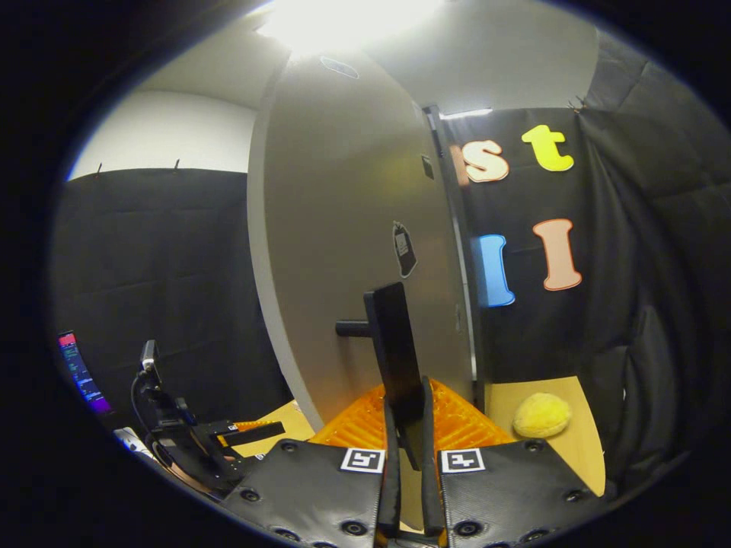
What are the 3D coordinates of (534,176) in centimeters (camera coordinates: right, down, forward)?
(64.7, -46.0, 72.4)

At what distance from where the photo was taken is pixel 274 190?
108mm

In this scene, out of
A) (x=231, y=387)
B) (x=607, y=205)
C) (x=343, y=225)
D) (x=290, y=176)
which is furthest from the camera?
(x=231, y=387)

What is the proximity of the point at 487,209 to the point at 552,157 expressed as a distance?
0.439 m

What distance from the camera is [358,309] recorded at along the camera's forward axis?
0.473 ft

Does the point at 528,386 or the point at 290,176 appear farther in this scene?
the point at 528,386

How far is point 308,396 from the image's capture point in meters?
0.106

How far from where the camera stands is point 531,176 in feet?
2.389

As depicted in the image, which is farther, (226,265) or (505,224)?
(226,265)

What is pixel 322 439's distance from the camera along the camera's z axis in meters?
0.077

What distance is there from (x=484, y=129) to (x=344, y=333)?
1.121m

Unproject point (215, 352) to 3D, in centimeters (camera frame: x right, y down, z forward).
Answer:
(-76.6, 42.1, 98.3)

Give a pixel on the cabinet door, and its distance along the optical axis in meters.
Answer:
(349, 250), 0.147 meters

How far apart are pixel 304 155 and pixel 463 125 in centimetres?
106.0

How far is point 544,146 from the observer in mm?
689

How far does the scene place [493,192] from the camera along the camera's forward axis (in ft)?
2.567

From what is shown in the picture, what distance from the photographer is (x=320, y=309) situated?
0.408 feet

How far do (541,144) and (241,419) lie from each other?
81.41 inches
